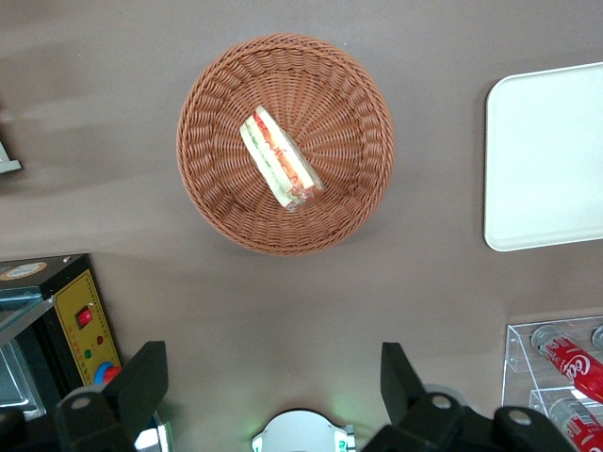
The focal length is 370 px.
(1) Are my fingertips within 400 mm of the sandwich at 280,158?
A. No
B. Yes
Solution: B. Yes
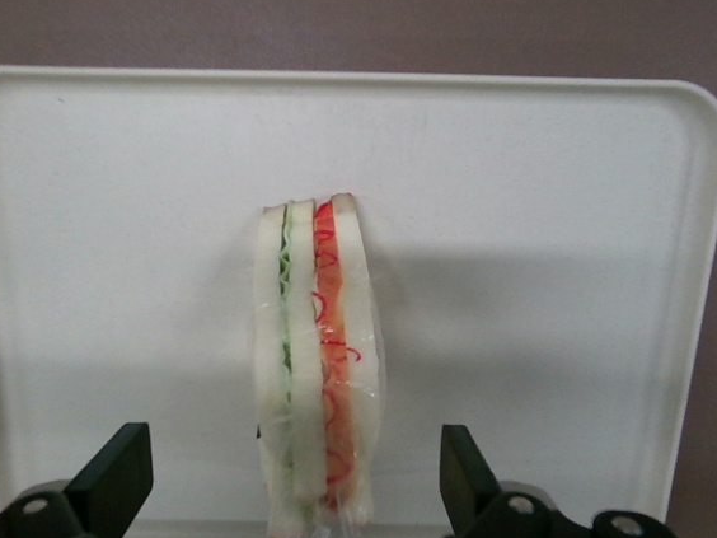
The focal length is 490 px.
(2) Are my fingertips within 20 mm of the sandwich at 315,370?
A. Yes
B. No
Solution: B. No
